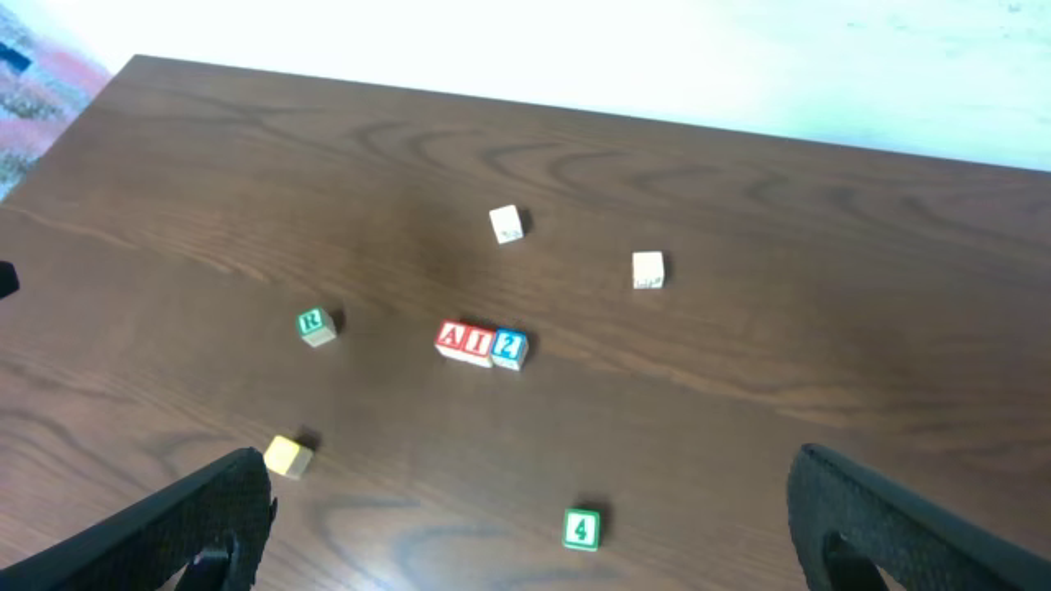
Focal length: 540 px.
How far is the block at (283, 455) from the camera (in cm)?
52.7
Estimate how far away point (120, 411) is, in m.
0.608
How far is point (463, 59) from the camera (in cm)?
72.9
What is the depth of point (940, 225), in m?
0.571
